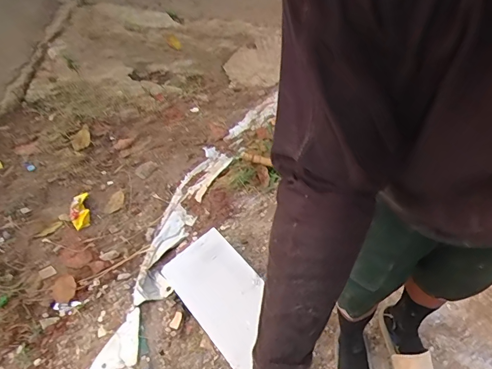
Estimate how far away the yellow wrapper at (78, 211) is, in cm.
147.6
